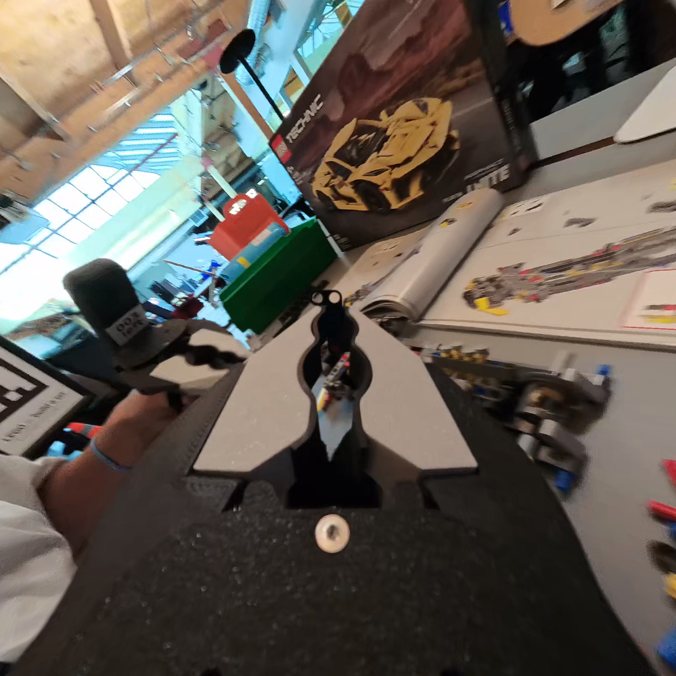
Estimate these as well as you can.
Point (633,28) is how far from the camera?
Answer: about 94.7 cm
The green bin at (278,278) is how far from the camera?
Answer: about 61.7 cm
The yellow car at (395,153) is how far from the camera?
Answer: about 41.8 cm
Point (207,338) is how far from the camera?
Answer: about 28.1 cm
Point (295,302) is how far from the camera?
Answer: about 60.6 cm
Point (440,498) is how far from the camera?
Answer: about 5.8 cm
